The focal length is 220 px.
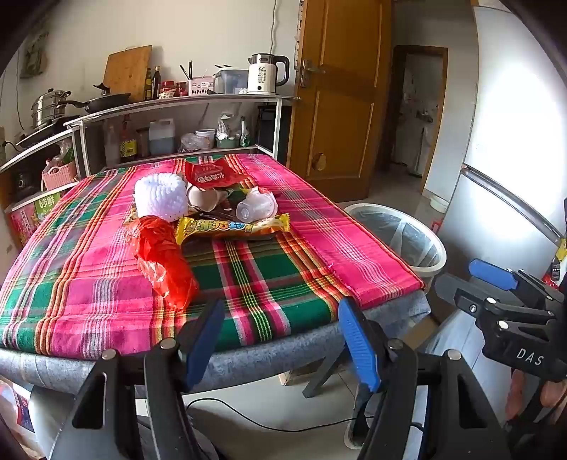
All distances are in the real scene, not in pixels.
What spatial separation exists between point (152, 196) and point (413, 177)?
11.994 feet

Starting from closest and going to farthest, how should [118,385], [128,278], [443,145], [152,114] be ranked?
[118,385], [128,278], [152,114], [443,145]

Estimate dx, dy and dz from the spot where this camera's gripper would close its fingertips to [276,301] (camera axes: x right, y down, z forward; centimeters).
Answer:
(-0.3, 1.5, 5.2)

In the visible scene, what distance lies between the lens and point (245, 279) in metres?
0.202

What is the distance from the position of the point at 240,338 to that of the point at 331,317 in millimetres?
75

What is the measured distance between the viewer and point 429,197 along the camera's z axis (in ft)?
6.952

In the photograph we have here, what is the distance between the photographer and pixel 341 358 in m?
0.375

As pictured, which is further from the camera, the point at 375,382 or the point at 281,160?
the point at 281,160

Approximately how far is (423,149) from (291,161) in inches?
122.24

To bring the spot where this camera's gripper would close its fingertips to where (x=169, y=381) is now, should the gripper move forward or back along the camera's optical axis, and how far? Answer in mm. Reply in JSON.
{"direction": "back", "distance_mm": 78}

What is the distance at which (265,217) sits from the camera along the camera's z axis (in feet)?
0.882

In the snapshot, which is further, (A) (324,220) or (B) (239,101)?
(B) (239,101)

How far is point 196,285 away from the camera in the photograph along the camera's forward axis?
16.7 cm

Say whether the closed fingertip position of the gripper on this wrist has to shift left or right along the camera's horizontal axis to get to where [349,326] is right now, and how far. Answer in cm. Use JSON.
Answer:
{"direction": "right", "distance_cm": 3.4}

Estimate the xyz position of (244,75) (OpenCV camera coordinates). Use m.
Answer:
(-0.199, -0.940, 0.938)

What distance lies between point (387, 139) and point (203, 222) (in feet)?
10.164

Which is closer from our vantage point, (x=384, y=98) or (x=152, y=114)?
(x=152, y=114)

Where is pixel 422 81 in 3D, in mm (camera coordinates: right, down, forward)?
(2161, -2464, 2082)

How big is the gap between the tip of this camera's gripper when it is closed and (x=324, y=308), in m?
0.058

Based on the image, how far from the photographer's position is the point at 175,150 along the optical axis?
3.685ft

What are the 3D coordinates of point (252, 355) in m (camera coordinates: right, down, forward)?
(-0.020, 0.082, 0.145)

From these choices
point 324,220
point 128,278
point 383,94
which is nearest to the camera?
point 128,278

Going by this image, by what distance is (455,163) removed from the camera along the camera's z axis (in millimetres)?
1675

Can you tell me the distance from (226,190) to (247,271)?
17.0 cm

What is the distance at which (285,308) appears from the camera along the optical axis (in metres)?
0.170

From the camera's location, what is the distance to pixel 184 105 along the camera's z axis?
1081 mm

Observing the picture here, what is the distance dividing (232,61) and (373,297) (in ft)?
4.551
